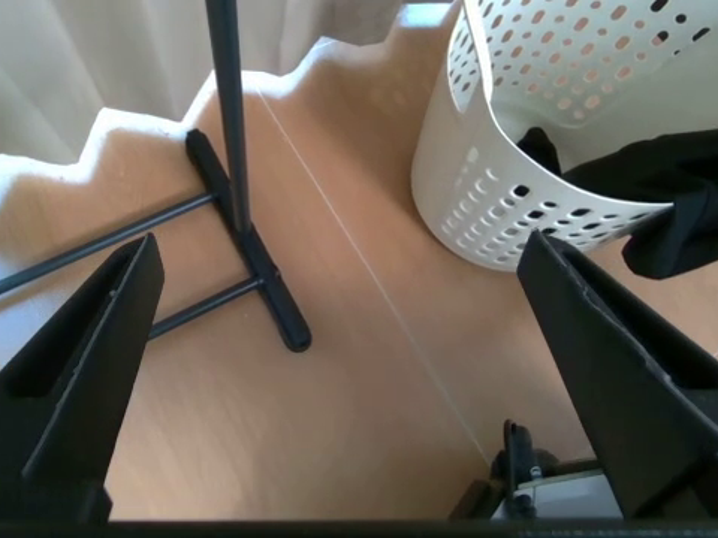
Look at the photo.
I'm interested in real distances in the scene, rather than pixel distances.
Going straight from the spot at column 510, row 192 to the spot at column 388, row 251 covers 27.5 cm.
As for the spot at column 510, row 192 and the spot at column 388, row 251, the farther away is the spot at column 388, row 251.
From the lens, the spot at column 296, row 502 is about 66.7 cm away.
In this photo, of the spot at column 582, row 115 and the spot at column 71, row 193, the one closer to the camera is the spot at column 71, row 193.
